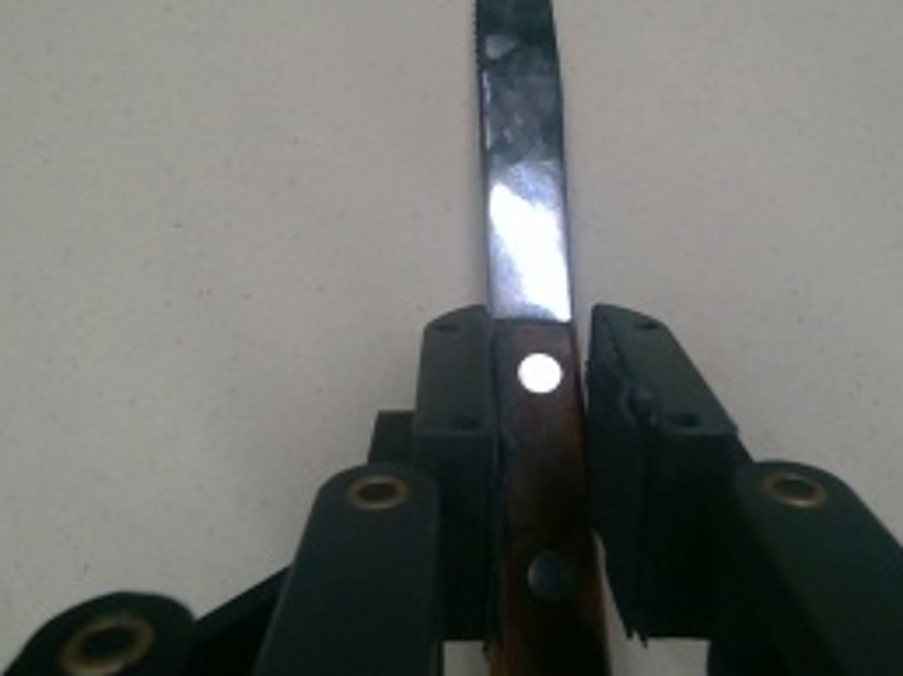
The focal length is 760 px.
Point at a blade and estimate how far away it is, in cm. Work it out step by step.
Position in the image: (523, 218)
Opposite edges: (480, 115), (560, 110)
Size in the image = √((560 - 480)² + (115 - 110)²) = 80 px
Real size ≈ 1.2 cm
Distance from the camera = focal length · real size / size in the image = 760 · 1.2 / 80 = 11.4 cm
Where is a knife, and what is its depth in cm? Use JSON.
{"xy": [551, 663], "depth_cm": 7.9}
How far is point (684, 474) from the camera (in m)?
0.073
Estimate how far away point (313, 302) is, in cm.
12.2
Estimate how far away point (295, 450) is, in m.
0.112
